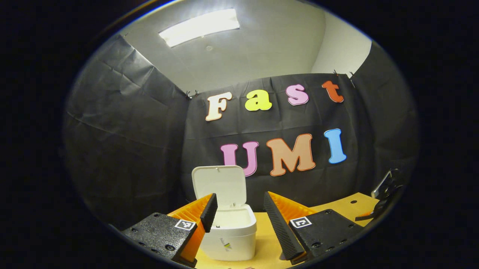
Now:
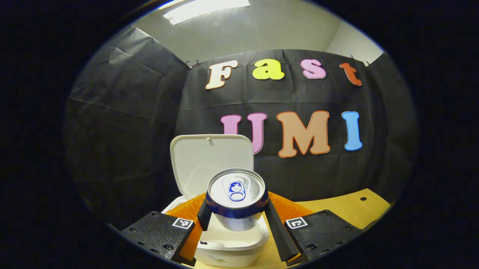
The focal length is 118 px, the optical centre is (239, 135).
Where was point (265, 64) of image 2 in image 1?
[255, 95]
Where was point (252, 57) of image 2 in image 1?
[244, 88]
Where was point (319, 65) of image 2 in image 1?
[303, 89]
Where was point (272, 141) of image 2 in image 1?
[265, 163]
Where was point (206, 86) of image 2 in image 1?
[206, 118]
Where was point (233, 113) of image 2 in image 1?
[231, 143]
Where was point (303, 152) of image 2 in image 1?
[291, 170]
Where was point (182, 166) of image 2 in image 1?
[200, 186]
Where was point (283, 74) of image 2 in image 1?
[270, 104]
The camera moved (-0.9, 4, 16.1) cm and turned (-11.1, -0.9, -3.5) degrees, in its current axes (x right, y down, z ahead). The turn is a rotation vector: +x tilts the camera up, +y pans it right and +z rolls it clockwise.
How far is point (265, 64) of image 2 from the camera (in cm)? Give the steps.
Same point in image 1: (255, 95)
Lens distortion: too large to triangulate
Estimated depth ≈ 71.2 cm
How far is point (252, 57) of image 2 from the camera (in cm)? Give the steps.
Same point in image 1: (244, 88)
Lens distortion: too large to triangulate
Estimated depth ≈ 74.7 cm
